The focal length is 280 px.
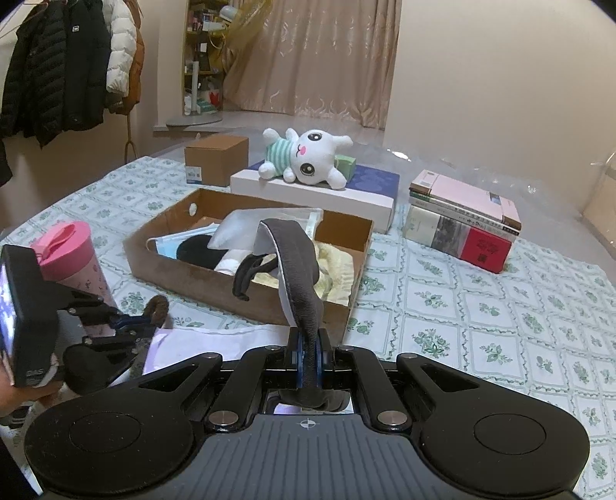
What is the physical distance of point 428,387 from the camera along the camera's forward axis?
6.7 centimetres

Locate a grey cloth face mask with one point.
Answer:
(297, 269)

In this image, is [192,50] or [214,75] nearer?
[192,50]

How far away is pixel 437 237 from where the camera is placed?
518mm

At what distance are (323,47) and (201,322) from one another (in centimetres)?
209.8

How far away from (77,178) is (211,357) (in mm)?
1759

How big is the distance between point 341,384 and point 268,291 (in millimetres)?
221

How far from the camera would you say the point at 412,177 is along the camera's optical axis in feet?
2.862

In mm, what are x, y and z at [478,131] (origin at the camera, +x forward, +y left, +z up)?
(1055, -793, 621)

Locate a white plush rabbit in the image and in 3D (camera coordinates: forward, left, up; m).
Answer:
(308, 158), at (0.539, -0.003, 0.211)

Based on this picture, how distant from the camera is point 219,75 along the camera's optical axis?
1.879 m

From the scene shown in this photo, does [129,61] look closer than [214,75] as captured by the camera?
Yes

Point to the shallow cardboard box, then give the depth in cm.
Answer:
(200, 273), 32.4 cm

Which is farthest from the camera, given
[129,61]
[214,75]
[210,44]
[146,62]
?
[214,75]

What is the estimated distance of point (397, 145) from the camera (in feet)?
4.067

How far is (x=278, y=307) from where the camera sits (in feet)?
1.040

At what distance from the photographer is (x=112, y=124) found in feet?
4.124

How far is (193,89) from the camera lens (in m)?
1.486

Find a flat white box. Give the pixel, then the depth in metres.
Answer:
(316, 192), 0.555 metres

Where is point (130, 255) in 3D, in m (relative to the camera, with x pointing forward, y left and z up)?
(0.361, 0.255, 0.015)

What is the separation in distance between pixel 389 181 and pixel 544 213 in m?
0.769

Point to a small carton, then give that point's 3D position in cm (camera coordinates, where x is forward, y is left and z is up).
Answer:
[216, 160], at (65.1, 22.3, 26.0)
